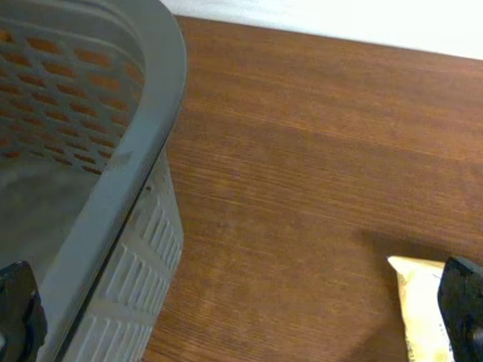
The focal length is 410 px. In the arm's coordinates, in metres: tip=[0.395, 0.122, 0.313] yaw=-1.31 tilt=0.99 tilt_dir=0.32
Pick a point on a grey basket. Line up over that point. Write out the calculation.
Grey basket: pixel (11, 60)
Going straight down, the gripper lands at: (265, 351)
Error right in the image ~ -0.174 m
Error up in the image ~ 0.174 m
Image right, in the arm's axes = (cos(yaw), sin(yaw)) = (cos(-1.31), sin(-1.31)) = (0.258, -0.966)
Image up, in the arm's axes = (-sin(yaw), cos(yaw)) = (0.966, 0.258)
Move = error right * image right + error up * image up = -0.174 * (0.258, -0.966) + 0.174 * (0.966, 0.258) = (0.123, 0.213) m
Target = tip + move = (0.395, 0.122) + (0.123, 0.213) = (0.518, 0.335) m
Length of the move = sqrt(0.123**2 + 0.213**2) = 0.246 m
Lined up before moving (within 0.02 m)? 0.246 >= 0.02, so no
